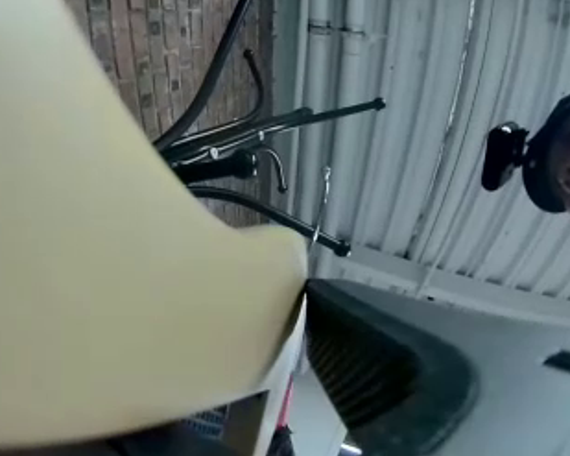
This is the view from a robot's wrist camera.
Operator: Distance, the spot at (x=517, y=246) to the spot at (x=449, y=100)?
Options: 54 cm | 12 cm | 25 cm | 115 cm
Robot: 115 cm
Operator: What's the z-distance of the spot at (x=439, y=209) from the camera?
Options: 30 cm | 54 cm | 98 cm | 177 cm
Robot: 177 cm
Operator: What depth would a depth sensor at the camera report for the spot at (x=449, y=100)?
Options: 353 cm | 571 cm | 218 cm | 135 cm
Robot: 135 cm
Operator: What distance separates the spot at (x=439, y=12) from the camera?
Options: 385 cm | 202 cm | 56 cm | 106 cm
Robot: 106 cm
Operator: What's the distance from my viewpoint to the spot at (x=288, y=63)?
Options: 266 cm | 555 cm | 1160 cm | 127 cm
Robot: 127 cm
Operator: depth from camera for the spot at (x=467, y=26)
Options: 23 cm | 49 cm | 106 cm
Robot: 106 cm
